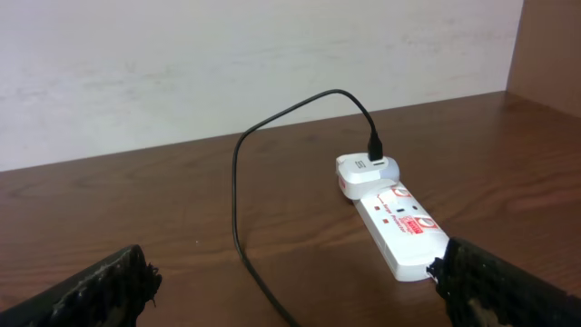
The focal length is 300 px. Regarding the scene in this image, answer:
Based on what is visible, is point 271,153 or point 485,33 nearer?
point 271,153

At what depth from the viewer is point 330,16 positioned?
529mm

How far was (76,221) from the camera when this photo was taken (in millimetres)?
423

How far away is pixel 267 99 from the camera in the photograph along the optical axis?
59.0 cm

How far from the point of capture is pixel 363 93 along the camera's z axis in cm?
60.8

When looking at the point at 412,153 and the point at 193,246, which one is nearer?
the point at 193,246

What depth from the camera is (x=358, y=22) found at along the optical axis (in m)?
0.539

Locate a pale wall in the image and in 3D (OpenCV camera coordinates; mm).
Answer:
[228, 64], at (-111, -182, 548)

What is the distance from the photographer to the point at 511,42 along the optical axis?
593mm

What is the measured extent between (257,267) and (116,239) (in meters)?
0.201

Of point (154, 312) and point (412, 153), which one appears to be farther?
point (412, 153)

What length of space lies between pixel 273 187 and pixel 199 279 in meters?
0.168

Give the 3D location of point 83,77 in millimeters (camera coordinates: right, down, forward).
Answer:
(-368, -152, 527)

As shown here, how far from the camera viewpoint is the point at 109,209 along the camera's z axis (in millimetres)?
437

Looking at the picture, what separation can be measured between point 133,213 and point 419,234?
0.374 metres

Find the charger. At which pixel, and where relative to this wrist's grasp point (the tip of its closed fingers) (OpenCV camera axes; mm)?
(361,173), offset (87, -21, 250)

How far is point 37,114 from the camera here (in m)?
0.548

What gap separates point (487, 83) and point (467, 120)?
0.160 m

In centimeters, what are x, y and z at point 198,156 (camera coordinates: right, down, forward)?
(-16.8, -1.0, 55.2)

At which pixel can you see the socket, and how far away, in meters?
(399, 222), 0.305 meters
